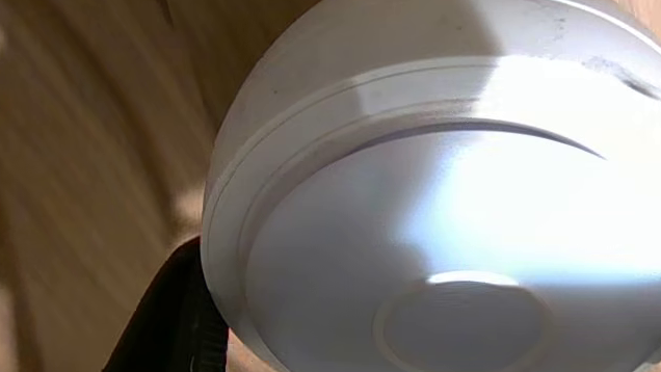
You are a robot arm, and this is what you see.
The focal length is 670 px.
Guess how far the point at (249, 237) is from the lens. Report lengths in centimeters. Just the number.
8.9
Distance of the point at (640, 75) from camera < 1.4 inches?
No.
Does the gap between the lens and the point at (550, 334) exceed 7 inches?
No.
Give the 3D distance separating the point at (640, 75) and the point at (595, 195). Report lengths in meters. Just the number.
0.015
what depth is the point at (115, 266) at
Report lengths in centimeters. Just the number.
28.1
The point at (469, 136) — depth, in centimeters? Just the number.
7.5
